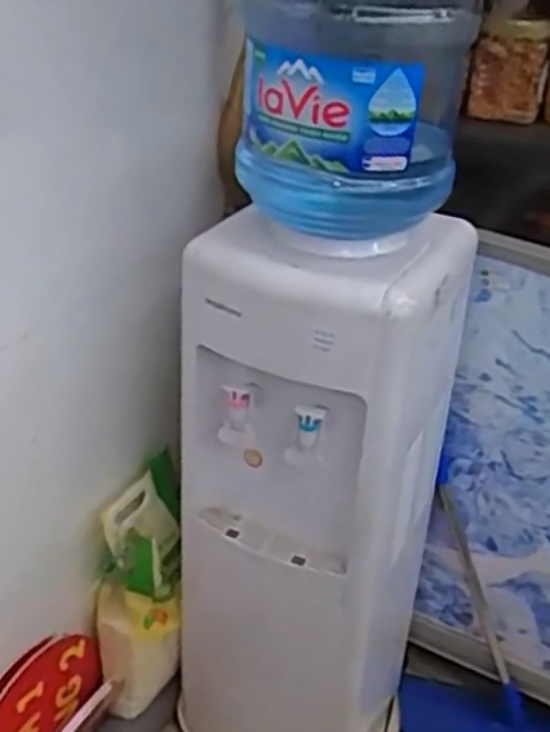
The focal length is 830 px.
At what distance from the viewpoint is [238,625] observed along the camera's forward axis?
125.5cm

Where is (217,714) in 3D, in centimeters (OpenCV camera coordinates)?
(-9.3, 56.2, 136.7)

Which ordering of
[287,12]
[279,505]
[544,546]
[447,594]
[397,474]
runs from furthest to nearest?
[447,594], [544,546], [279,505], [397,474], [287,12]

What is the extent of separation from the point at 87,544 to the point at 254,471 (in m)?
0.300

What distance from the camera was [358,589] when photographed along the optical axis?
1102 mm

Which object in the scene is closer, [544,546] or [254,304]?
[254,304]

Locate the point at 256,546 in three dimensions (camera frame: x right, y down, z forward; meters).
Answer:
(-0.026, 0.248, 1.154)

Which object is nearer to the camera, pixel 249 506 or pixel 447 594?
pixel 249 506

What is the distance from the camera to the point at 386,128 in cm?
86.9

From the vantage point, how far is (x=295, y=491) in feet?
3.617

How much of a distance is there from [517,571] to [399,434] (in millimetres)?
502

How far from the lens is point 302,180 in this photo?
3.110ft

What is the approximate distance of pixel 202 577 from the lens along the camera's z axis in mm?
1244

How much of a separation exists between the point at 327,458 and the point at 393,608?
561 mm

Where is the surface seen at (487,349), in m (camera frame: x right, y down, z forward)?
(0.306, -0.025, 1.194)

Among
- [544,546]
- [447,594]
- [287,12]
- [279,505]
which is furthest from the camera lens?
[447,594]

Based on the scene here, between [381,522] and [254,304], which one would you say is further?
[381,522]

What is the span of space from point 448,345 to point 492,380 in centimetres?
14.8

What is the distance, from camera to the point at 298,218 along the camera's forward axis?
1.005 meters

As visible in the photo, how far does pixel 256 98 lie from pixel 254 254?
190 mm

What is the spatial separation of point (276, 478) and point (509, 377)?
0.370 m

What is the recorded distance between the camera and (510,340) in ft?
3.843

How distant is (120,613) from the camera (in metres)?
1.328
